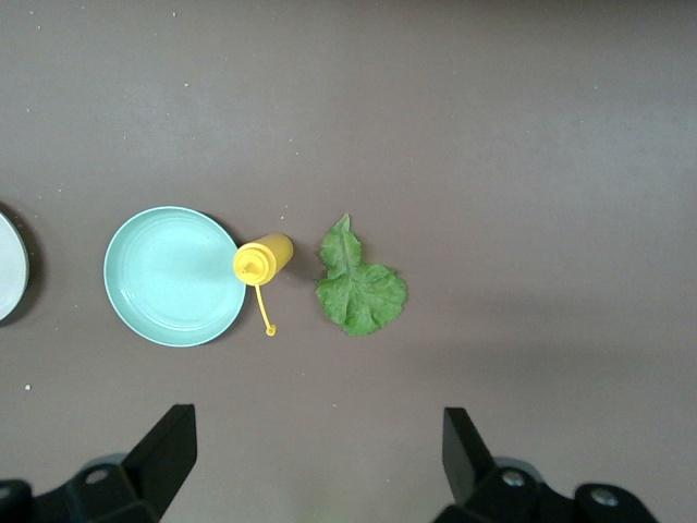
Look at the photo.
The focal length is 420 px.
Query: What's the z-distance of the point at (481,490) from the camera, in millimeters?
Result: 101 mm
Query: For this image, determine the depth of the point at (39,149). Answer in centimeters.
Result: 57.8 cm
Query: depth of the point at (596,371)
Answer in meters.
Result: 0.620 m
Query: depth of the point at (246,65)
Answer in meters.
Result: 0.555 m
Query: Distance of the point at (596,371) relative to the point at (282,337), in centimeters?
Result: 46.7 cm
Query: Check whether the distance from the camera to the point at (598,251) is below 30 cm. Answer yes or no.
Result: no
